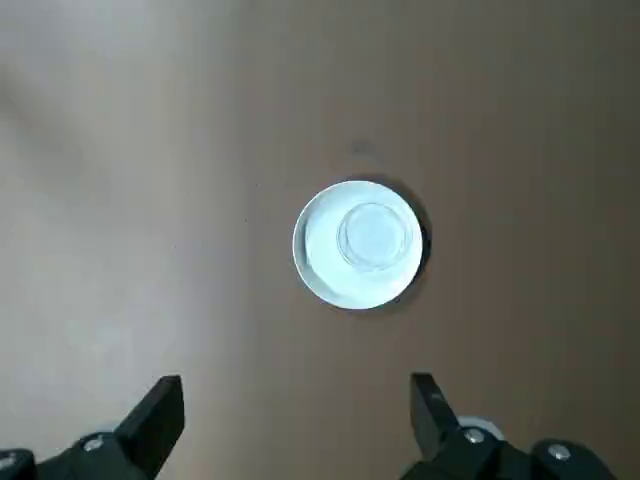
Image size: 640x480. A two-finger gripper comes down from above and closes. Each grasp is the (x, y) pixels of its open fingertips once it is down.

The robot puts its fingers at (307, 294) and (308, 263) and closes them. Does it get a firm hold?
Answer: No

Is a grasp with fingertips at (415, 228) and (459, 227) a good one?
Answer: No

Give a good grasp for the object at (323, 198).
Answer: [[400, 229], [424, 220]]

